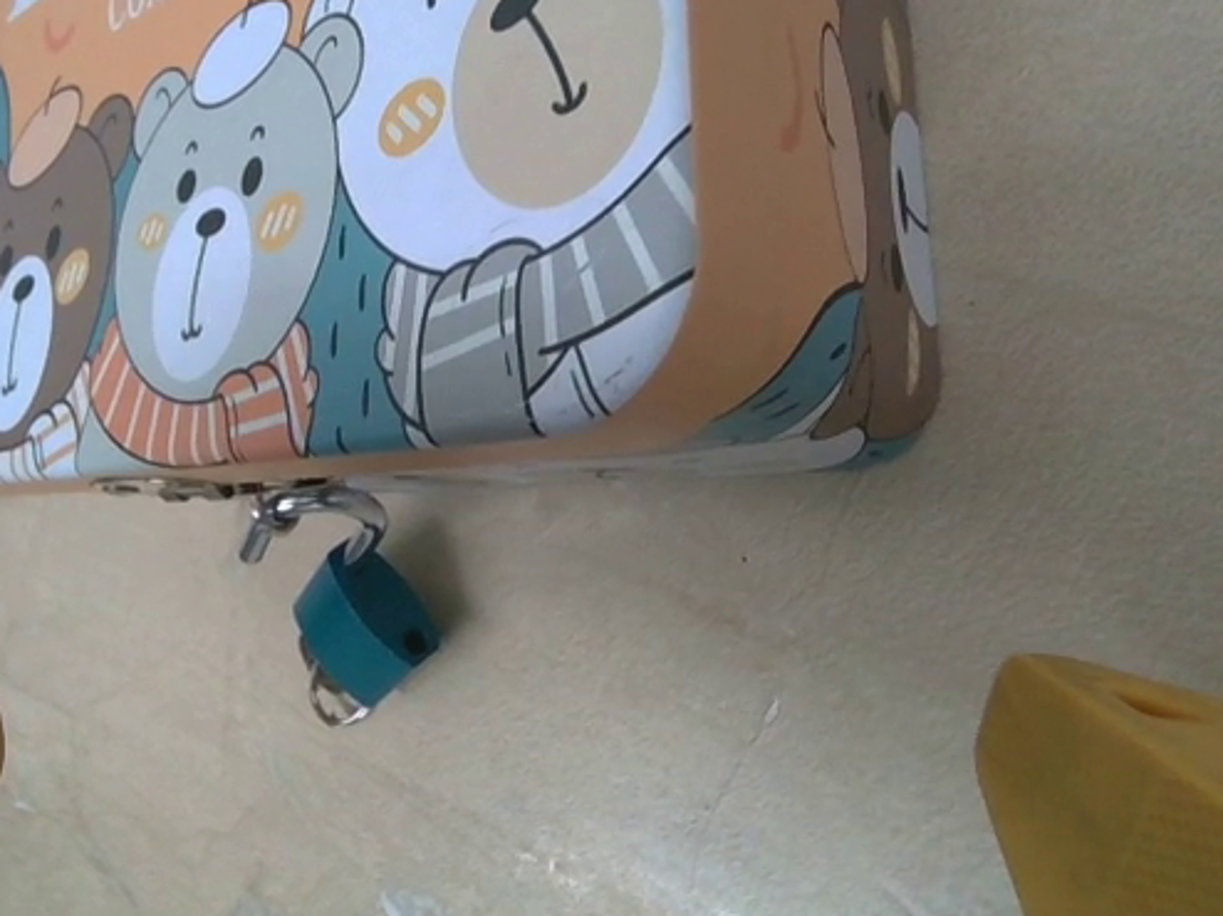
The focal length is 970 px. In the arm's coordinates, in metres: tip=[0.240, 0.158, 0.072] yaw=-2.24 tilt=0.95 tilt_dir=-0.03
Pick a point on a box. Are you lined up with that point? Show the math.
Box: pixel (436, 132)
Spot straight below the gripper: (762, 680)
Error right in the picture: about 0.006 m, ignoring height (the point only appears left of the landing spot because of the viewpoint)
Error up in the picture: about 0.054 m
Picture right, in the arm's axes = (cos(yaw), sin(yaw)) = (cos(-2.24), sin(-2.24)) = (-0.620, -0.784)
Picture up, in the arm's axes = (-sin(yaw), cos(yaw)) = (0.784, -0.620)
Move = error right * picture right + error up * picture up = 0.006 * (-0.620, -0.784) + 0.054 * (0.784, -0.620) = (0.039, -0.038) m
New position = tip + move = (0.240, 0.158) + (0.039, -0.038) = (0.279, 0.120) m
Distance to move = sqrt(0.039^2 + (-0.038)^2) = 0.054 m
Lined up (within 0.02 m)? 0.054 >= 0.02, so no
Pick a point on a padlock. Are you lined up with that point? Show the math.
Padlock: pixel (362, 617)
Spot straight below the gripper: (762, 680)
Error right in the picture: about -0.062 m
Error up in the picture: about 0.009 m
Picture right, in the arm's axes = (cos(yaw), sin(yaw)) = (cos(-2.24), sin(-2.24)) = (-0.620, -0.784)
Picture up, in the arm's axes = (-sin(yaw), cos(yaw)) = (0.784, -0.620)
Move = error right * picture right + error up * picture up = -0.062 * (-0.620, -0.784) + 0.009 * (0.784, -0.620) = (0.045, 0.043) m
New position = tip + move = (0.240, 0.158) + (0.045, 0.043) = (0.285, 0.201) m
Distance to move = sqrt(0.045^2 + 0.043^2) = 0.062 m
Lined up (within 0.02 m)? 0.062 >= 0.02, so no
